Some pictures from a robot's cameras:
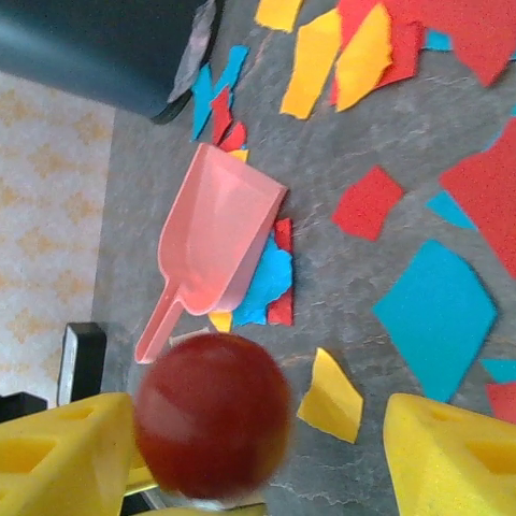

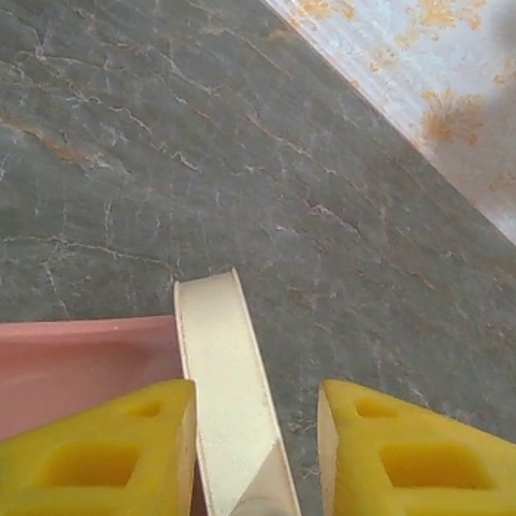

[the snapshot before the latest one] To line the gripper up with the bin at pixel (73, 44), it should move 7 inches to the left and 3 inches up.
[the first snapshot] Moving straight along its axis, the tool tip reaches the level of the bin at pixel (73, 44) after 15 inches.
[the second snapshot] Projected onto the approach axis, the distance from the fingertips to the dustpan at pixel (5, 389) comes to 3 inches.
